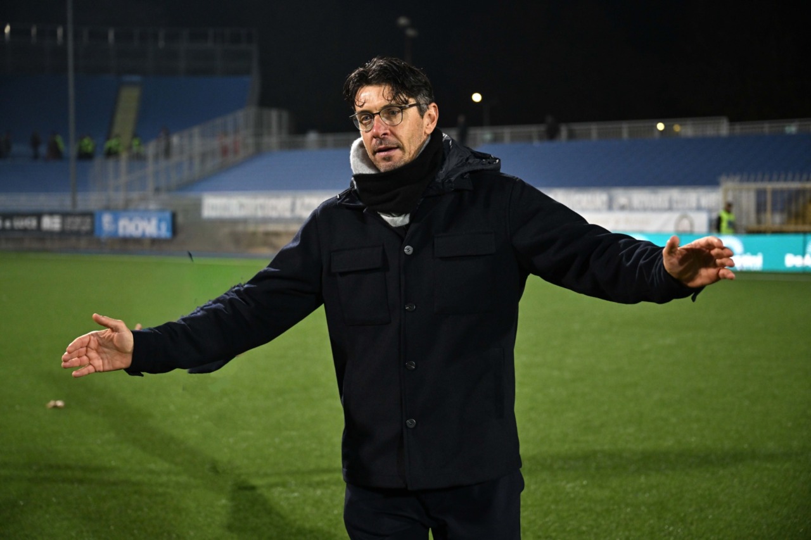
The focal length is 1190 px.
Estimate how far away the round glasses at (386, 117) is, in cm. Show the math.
Edge pixels: (351, 118), (419, 104)
True size ≈ 15.0 cm
Size in the image = √((419 − 351)² + (118 − 104)²) = 69 px
Distance = focal length × true size ÷ size in the image = 1190 × 15.0 ÷ 69 = 258.7 cm
